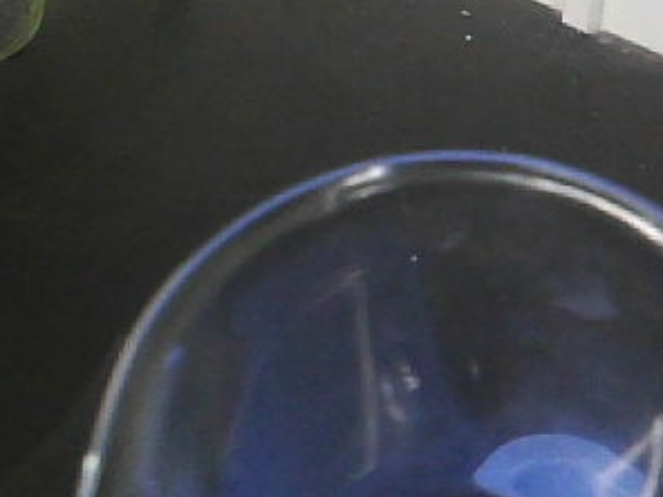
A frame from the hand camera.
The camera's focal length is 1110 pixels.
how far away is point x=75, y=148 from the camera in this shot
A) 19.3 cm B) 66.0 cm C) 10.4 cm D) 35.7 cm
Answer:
B)
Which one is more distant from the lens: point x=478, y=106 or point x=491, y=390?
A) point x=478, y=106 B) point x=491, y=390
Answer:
A)
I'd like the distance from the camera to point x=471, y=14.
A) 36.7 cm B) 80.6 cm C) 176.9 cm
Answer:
B)
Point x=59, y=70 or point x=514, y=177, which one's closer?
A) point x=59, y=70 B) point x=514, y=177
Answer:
B)
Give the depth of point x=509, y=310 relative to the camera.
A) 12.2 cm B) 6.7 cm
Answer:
A)
